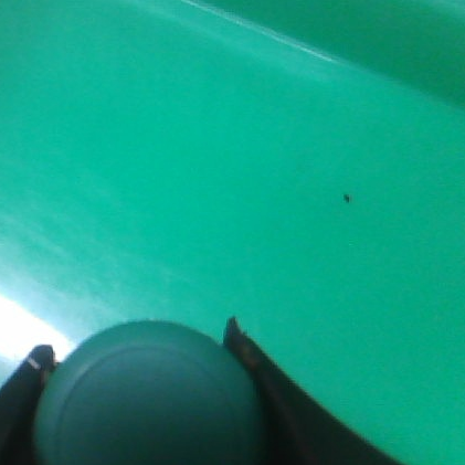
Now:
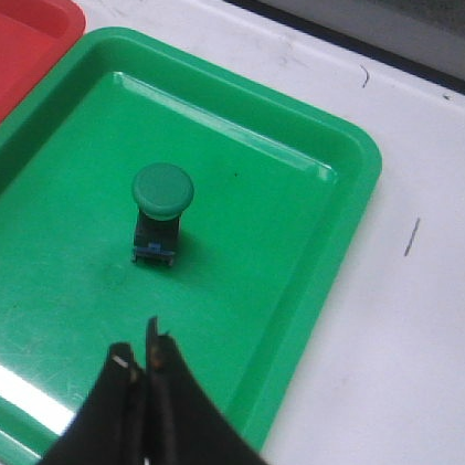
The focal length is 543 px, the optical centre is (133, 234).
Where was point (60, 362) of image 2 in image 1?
out of view
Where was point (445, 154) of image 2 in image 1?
out of view
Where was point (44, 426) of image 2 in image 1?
out of view
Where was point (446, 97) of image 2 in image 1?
out of view
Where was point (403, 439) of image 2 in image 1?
out of view
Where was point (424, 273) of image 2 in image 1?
out of view
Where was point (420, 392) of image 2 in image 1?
out of view
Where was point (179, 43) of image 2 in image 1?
out of view
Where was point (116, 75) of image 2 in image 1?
out of view
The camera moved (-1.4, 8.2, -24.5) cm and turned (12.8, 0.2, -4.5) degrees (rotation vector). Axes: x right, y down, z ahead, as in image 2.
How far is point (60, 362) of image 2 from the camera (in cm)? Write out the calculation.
Match in image 1: out of view, so can't triangulate
Depth ~ 34.5 cm
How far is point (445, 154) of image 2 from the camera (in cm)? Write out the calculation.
Match in image 1: out of view, so can't triangulate
Depth ~ 44.7 cm
